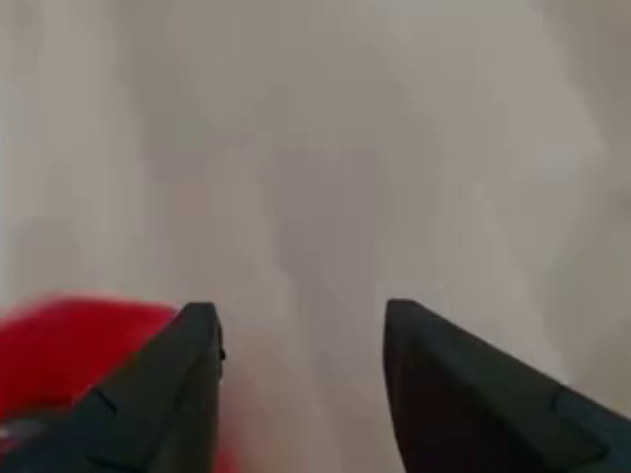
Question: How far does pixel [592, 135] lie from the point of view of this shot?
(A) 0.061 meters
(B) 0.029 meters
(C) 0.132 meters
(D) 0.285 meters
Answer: D

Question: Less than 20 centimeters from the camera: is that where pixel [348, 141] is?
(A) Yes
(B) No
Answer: B

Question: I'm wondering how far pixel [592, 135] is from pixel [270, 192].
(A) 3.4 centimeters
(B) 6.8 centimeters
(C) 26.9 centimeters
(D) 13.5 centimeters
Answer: D

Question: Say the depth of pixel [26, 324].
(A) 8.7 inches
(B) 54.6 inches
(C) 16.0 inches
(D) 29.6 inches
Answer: A

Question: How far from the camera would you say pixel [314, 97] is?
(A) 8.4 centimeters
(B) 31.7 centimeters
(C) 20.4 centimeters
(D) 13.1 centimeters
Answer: B

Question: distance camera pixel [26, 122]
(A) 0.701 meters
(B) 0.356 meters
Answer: B

